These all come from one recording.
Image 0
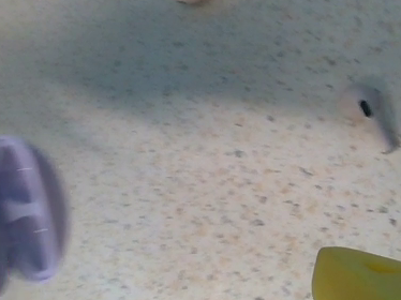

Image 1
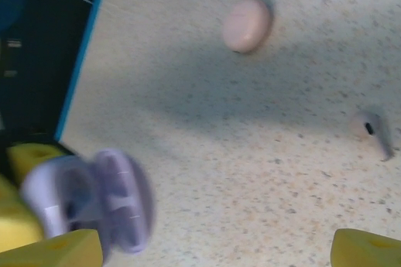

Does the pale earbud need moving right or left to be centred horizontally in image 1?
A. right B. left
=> B. left
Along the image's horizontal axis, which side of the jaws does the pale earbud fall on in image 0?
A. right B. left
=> A. right
